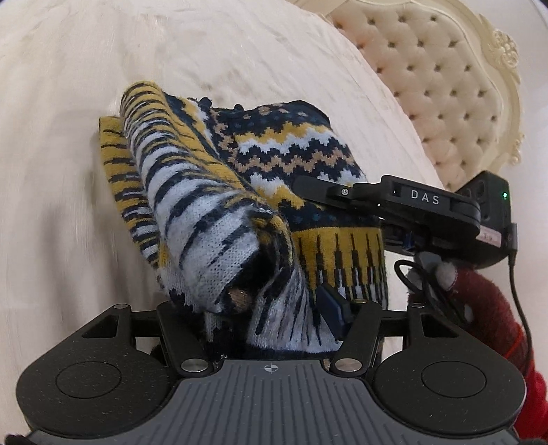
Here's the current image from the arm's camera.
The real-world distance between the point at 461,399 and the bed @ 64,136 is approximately 20.5 centimetres.
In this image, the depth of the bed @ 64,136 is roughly 11.0 centimetres.
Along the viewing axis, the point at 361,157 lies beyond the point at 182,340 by 42.7 centimetres.
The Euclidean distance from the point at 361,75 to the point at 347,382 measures 92.4 centimetres.
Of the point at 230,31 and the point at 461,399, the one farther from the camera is the point at 230,31.
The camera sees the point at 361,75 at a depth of 74.9 centimetres.
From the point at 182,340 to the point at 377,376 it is 5.6 centimetres.
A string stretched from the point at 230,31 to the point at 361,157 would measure 34.3 centimetres.
